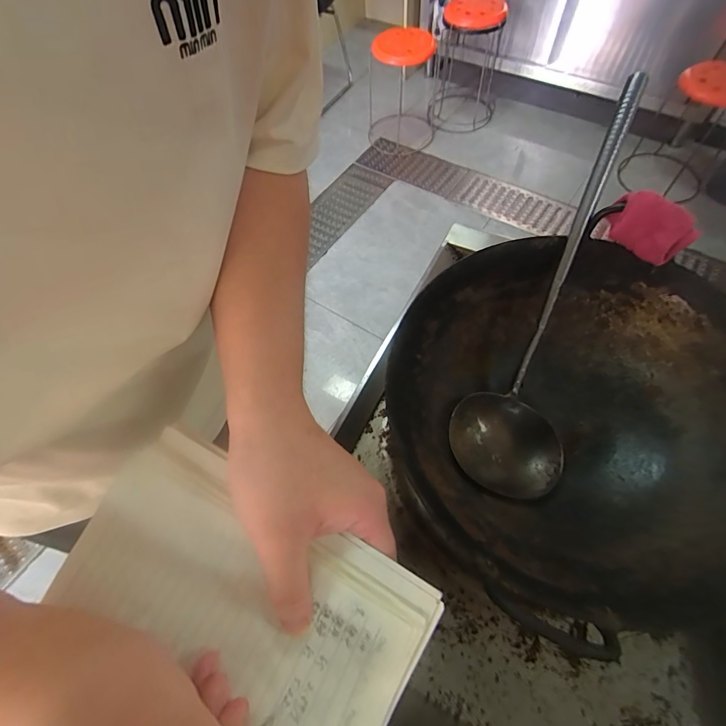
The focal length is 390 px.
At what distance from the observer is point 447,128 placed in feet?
7.077

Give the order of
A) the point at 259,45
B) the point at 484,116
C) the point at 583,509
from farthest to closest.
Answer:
the point at 484,116
the point at 583,509
the point at 259,45

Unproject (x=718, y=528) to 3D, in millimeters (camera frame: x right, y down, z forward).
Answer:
(337, 157, 364)

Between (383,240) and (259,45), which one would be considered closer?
(259,45)

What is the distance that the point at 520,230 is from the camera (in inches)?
67.02

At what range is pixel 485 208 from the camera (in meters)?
1.832

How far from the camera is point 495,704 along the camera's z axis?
0.377 meters

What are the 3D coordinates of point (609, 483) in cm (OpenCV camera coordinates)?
(28.5, 13.9, 44.6)

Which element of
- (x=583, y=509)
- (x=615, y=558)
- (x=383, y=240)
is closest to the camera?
(x=615, y=558)

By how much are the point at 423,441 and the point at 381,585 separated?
0.704 ft

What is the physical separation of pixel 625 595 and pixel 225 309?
15.45 inches

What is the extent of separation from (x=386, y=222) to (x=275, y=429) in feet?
5.770

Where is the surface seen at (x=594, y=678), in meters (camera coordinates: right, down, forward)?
(0.229, 0.312, 0.380)

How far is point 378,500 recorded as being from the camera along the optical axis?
8.94 inches

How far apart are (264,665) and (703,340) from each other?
55.5cm

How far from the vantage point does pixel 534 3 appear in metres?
1.990

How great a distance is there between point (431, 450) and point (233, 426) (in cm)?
25.3

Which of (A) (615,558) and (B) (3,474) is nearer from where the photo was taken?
(B) (3,474)

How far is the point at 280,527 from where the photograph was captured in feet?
0.651

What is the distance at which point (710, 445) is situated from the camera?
0.416 m

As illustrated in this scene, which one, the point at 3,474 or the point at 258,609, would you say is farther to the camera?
the point at 3,474

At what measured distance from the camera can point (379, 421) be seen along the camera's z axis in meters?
0.516

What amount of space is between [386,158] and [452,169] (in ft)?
1.206
